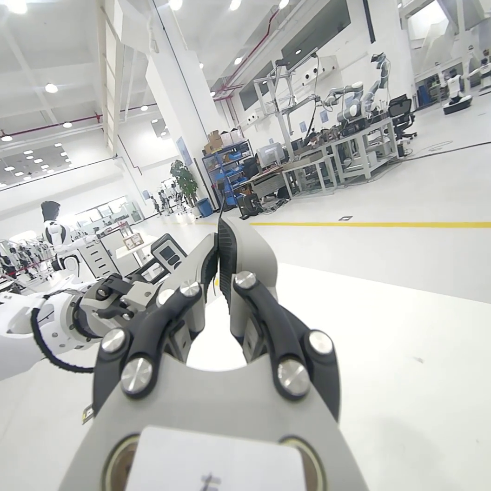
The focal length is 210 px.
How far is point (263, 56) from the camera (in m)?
6.23
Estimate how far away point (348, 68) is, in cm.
494.0
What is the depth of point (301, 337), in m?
0.07
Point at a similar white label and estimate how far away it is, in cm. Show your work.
Location: (218, 460)
Opposite edges: (134, 458), (302, 458)
Size in the image = 302 - 134 = 168 px
True size ≈ 3.7 cm
Distance = focal length * true size / size in the image = 210 * 3.7 / 168 = 4.6 cm
